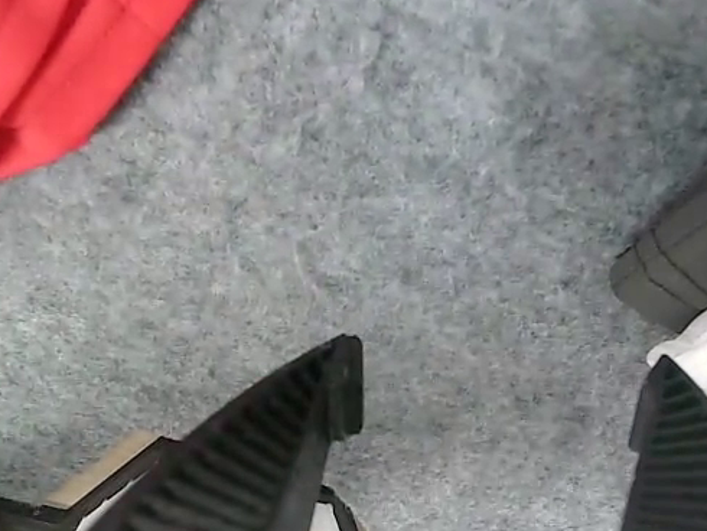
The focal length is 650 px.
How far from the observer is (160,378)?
0.22m

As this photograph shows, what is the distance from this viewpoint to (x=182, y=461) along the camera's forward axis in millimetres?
94

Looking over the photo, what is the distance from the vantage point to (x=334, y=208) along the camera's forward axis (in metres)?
0.19

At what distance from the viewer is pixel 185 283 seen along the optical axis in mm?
205

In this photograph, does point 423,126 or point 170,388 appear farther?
point 170,388

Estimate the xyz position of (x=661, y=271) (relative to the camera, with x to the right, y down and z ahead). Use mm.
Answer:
(81, 2, 166)

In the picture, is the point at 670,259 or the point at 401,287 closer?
the point at 670,259

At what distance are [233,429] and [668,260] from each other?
0.398 ft

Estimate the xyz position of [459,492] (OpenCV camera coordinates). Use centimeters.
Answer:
(3.9, 8.3, 23.7)

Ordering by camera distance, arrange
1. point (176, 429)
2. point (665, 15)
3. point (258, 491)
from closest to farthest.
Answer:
point (258, 491) < point (665, 15) < point (176, 429)

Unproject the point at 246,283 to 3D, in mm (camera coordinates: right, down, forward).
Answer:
(-33, 5, 202)

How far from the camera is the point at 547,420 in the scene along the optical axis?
0.22 metres

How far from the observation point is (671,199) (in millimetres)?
175

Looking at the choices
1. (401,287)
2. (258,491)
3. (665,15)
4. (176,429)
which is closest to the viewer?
(258,491)

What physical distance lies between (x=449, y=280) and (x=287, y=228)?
1.99 inches

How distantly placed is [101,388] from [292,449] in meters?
0.15

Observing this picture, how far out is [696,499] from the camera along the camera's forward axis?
8.5 centimetres

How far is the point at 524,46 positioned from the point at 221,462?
0.399ft

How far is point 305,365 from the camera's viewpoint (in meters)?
0.12

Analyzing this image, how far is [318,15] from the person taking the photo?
0.531 ft

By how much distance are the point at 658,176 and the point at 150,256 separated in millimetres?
149

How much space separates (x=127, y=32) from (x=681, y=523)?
155 millimetres

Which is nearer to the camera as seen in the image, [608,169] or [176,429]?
[608,169]
